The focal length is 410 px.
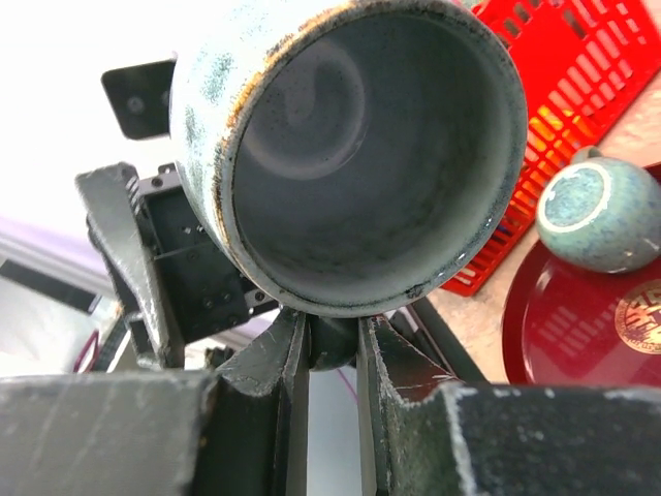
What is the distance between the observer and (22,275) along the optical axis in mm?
946

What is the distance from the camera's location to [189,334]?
0.712 feet

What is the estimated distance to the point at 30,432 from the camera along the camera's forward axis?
31 mm

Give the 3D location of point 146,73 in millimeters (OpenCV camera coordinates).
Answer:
(-103, -96, 214)

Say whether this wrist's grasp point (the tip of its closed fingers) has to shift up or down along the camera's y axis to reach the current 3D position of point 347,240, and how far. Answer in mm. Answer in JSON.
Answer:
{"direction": "up", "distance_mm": 23}

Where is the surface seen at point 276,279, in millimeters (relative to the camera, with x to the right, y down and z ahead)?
(-16, 7, 106)

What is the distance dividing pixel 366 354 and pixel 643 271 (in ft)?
1.33

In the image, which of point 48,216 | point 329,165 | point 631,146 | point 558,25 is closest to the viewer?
point 329,165

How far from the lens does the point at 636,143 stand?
1.498 ft

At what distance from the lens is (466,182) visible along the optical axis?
0.390ft

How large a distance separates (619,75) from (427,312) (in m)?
0.40

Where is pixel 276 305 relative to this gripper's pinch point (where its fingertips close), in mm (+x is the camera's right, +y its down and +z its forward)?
(-37, 13, 100)

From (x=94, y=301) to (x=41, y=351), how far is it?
8.592 feet

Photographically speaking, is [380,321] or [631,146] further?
[631,146]

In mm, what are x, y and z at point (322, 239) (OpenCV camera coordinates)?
(-5, -5, 136)

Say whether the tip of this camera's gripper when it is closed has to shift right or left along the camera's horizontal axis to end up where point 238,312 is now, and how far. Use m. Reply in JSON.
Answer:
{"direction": "left", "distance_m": 0.054}

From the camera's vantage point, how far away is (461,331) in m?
0.56

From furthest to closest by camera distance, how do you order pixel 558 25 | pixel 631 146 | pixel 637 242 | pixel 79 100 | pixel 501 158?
pixel 79 100, pixel 631 146, pixel 558 25, pixel 637 242, pixel 501 158

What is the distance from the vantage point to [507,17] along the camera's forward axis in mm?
393

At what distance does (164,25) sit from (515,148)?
0.70 metres

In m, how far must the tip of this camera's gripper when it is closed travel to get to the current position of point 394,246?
0.03

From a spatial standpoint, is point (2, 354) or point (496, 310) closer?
point (496, 310)

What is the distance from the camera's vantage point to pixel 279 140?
5.47 inches

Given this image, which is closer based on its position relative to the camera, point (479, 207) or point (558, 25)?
point (479, 207)

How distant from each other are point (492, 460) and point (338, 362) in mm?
103

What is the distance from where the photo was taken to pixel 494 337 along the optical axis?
50.9 centimetres

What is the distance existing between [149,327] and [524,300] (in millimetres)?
443
